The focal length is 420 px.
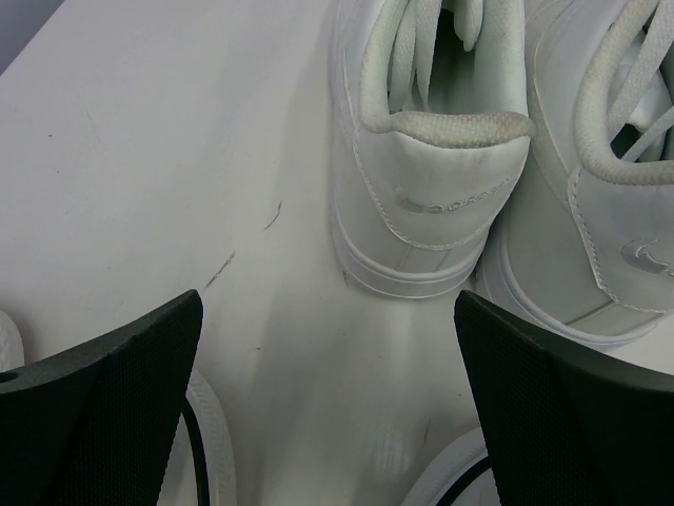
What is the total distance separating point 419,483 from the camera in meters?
0.17

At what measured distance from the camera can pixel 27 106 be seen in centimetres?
26.5

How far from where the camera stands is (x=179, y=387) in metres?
0.13

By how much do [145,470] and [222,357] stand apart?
90mm

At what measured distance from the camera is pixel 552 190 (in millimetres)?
142

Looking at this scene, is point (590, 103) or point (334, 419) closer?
point (590, 103)

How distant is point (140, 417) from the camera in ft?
0.34

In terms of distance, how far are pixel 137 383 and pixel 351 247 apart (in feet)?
0.35

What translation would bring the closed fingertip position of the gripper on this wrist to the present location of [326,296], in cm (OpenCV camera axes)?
(-0.2, 0.3, 5.9)

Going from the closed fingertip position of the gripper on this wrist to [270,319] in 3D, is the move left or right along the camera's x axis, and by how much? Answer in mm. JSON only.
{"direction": "left", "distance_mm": 30}

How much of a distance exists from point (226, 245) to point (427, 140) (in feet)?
0.46

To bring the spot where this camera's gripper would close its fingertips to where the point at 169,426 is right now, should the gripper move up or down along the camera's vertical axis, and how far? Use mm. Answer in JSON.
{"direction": "down", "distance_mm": 32}

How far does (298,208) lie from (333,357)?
3.36 inches

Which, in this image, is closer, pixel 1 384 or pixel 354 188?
pixel 1 384

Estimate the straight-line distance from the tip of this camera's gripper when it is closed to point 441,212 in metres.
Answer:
0.05

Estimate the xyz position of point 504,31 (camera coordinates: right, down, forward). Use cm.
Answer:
(6.4, -8.6, 15.8)

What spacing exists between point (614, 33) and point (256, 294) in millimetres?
182

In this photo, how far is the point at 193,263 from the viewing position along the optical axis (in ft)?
0.71

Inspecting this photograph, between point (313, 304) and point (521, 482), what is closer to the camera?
point (521, 482)

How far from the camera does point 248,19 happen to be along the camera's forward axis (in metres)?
0.30

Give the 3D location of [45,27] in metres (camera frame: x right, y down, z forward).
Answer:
(-0.213, -0.166, 0.299)

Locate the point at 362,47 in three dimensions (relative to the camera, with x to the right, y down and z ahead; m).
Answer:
(0.010, -0.081, 0.161)

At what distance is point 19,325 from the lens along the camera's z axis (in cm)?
20.1

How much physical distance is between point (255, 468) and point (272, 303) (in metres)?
0.07

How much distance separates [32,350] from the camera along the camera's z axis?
0.642 feet

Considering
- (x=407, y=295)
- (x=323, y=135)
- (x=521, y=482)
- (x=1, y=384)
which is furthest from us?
(x=323, y=135)

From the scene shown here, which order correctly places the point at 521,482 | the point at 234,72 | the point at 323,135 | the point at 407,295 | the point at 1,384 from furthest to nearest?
the point at 234,72 → the point at 323,135 → the point at 407,295 → the point at 521,482 → the point at 1,384
